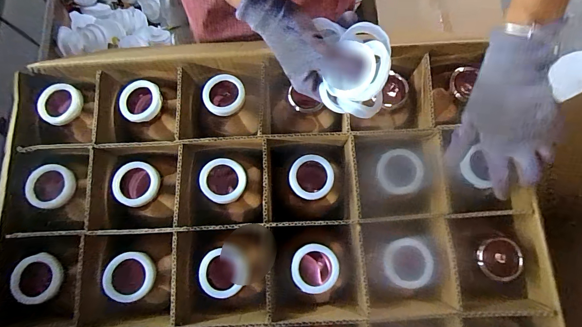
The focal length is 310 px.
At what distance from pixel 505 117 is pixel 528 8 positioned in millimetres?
99

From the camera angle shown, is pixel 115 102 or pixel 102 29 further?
pixel 102 29

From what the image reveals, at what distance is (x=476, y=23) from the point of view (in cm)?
117.2

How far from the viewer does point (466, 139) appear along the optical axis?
0.355 m

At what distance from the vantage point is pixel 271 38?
1.066ft

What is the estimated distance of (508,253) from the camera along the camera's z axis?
0.396m

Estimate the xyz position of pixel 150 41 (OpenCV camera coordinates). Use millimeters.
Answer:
(-432, -375, 967)

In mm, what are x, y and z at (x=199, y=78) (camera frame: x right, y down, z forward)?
(-137, -126, 467)

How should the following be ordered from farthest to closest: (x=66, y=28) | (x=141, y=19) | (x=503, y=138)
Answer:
1. (x=141, y=19)
2. (x=66, y=28)
3. (x=503, y=138)

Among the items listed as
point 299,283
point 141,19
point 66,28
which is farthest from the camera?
point 141,19

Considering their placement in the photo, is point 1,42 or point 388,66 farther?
point 1,42

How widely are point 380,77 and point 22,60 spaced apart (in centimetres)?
70.7

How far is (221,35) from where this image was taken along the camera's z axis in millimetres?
604

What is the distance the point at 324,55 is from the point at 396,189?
0.190 meters

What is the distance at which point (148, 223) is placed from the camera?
18.01 inches

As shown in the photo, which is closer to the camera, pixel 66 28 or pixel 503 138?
pixel 503 138

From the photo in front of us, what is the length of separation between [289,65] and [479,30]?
1170 millimetres

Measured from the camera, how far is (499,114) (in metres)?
0.317

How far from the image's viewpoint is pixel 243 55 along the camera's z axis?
44.5 cm

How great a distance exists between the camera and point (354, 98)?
32.0 cm

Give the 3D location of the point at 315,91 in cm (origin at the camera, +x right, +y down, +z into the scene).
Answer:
(2.7, -8.0, 34.8)

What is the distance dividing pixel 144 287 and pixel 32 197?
18.9 cm
